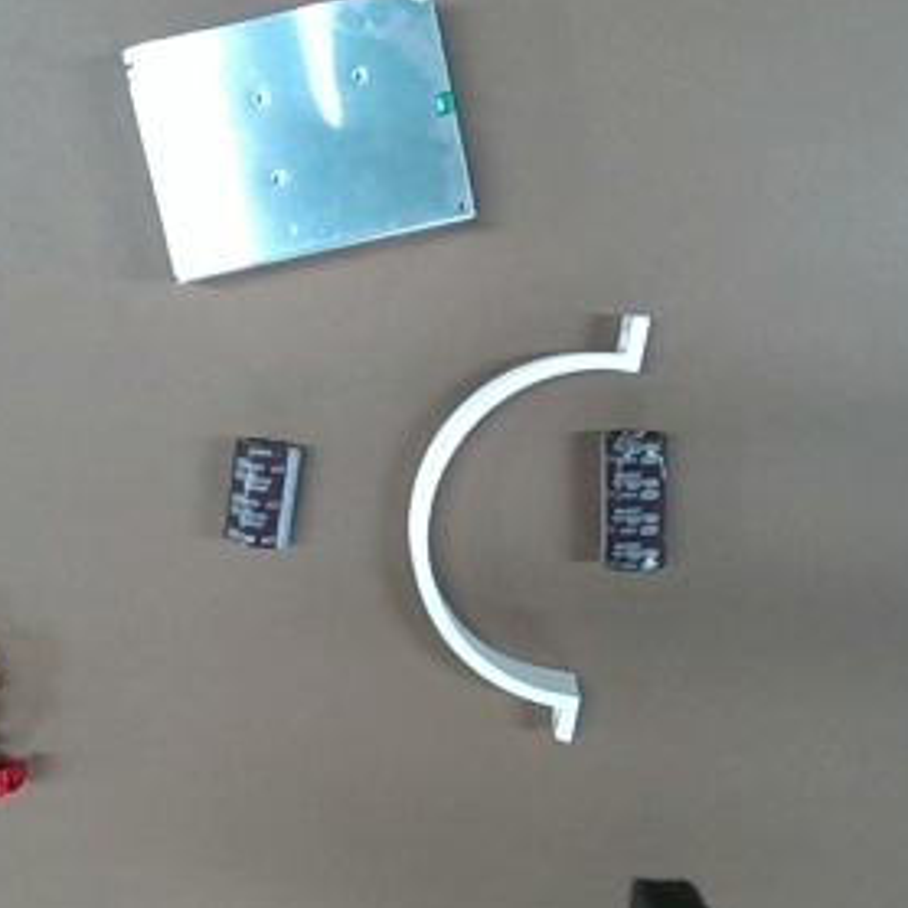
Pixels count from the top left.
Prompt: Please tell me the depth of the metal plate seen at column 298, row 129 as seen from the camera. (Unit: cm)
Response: 52.6 cm

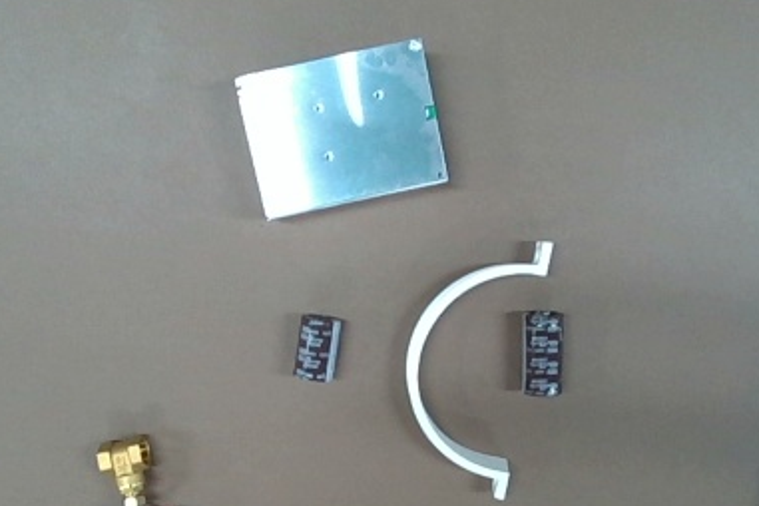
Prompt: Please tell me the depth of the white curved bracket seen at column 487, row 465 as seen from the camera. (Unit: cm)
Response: 59.2 cm

